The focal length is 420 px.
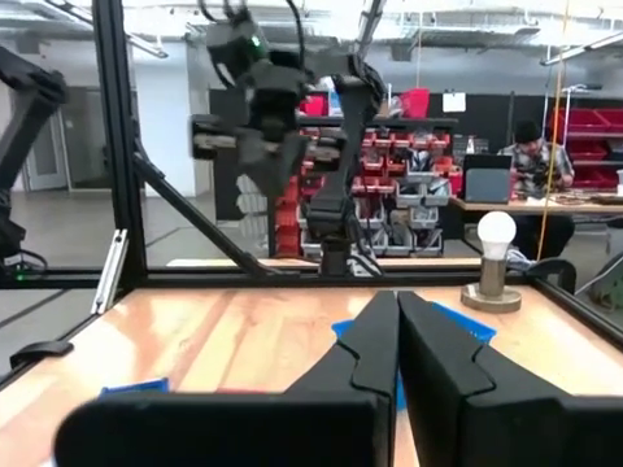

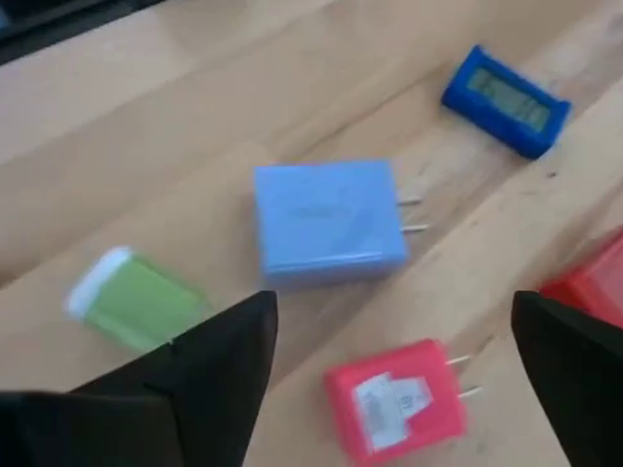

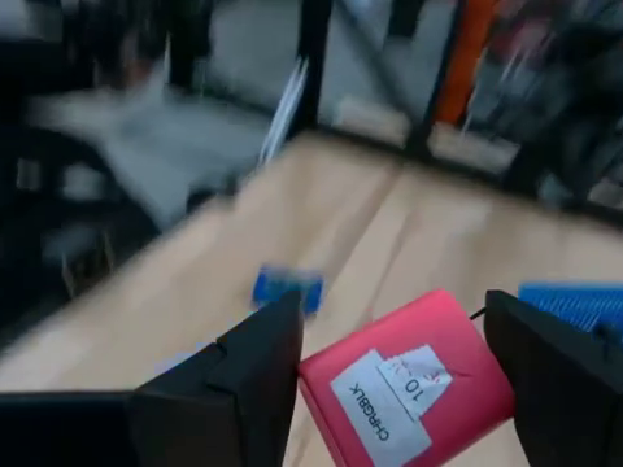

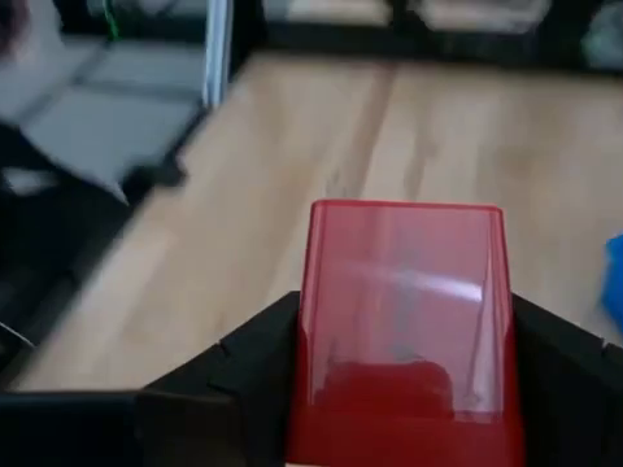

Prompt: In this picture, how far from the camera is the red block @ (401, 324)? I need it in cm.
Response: 8

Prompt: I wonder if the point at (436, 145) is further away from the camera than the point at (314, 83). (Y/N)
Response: N

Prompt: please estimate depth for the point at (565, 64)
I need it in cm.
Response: 43

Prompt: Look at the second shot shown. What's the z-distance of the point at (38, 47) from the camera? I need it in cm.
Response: 20

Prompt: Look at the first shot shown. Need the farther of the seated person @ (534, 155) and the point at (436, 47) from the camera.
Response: point at (436, 47)

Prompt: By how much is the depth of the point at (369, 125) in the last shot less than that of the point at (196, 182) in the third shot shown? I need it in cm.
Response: 16

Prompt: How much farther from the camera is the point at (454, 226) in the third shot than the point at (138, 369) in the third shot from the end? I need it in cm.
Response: 47

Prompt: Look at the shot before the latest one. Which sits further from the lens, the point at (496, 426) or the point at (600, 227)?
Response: point at (600, 227)

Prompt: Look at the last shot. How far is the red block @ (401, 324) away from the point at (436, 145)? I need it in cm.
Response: 33

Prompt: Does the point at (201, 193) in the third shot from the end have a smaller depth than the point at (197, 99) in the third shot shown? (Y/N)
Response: Y

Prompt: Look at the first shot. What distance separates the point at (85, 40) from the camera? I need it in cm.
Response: 465

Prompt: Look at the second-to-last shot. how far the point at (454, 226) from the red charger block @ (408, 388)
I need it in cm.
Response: 49

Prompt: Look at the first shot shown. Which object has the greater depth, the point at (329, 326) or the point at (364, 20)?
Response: point at (364, 20)

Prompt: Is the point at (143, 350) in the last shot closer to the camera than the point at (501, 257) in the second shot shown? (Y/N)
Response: N

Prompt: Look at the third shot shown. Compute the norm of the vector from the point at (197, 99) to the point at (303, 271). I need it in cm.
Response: 49

